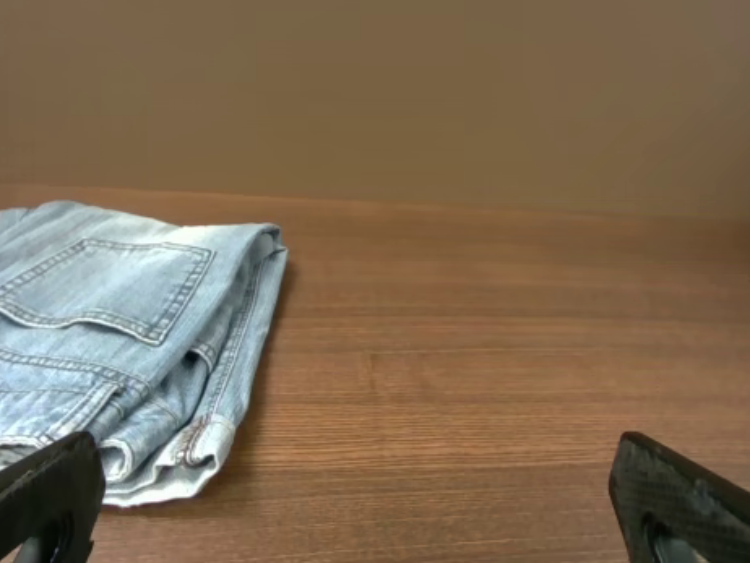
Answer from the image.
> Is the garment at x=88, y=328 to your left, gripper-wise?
yes
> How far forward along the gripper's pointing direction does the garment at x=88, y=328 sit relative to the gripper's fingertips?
about 0.215 metres
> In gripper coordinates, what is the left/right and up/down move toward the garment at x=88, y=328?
left 0.175 metres and down 0.109 metres
